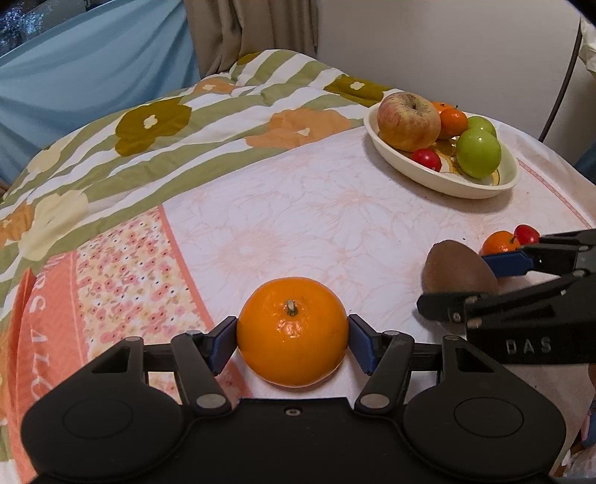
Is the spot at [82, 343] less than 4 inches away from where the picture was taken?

no

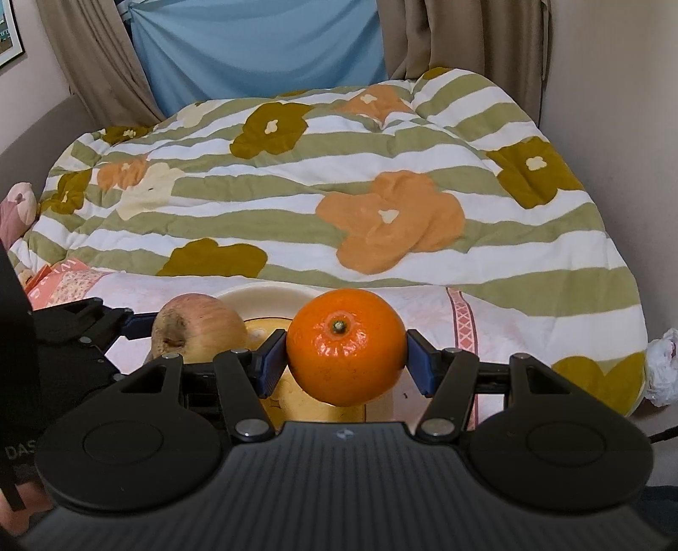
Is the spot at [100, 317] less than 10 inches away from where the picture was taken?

yes

